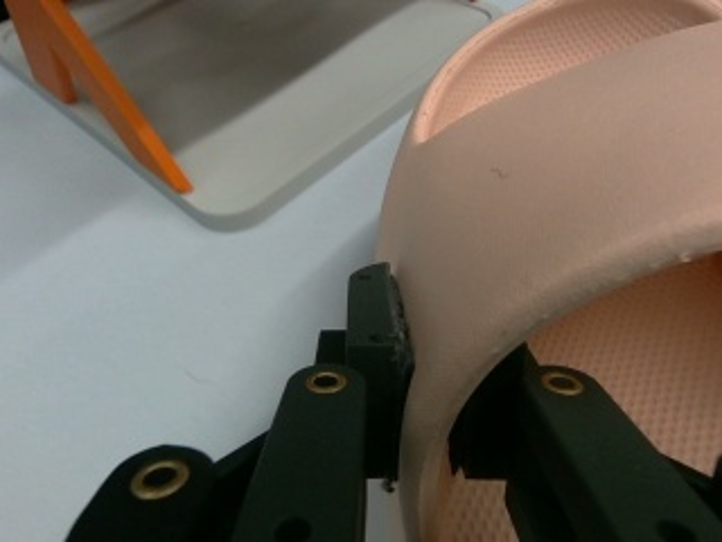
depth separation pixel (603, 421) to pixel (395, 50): 0.235 metres
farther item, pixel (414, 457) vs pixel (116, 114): Pixel (116, 114)
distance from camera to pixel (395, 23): 0.317 metres
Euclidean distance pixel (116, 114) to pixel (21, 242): 0.077 metres
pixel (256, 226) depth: 0.230 metres
